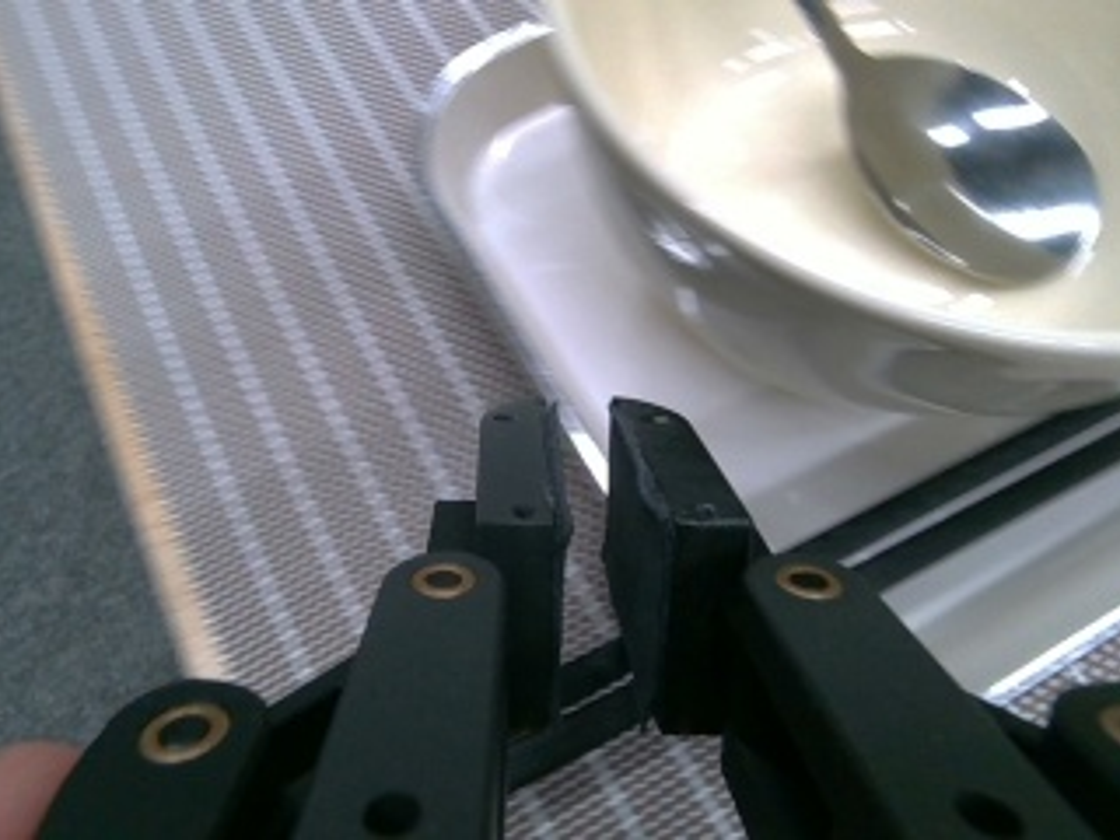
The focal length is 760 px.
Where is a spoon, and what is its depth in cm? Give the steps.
Position in the image: (974, 159)
Edge pixels: (837, 70), (1088, 249)
Apparent span = √((1088 - 837)² + (249 - 70)²) = 308 px
Physical span ≈ 5.2 cm
Distance = focal length × physical span / apparent span = 760 × 5.2 / 308 = 12.8 cm
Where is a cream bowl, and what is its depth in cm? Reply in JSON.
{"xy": [824, 211], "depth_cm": 14.7}
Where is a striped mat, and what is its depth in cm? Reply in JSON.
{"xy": [260, 264], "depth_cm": 17.0}
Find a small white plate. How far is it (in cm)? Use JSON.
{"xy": [540, 229], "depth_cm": 16.6}
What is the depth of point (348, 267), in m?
0.17
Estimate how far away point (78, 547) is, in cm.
85.0
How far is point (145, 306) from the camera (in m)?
0.17
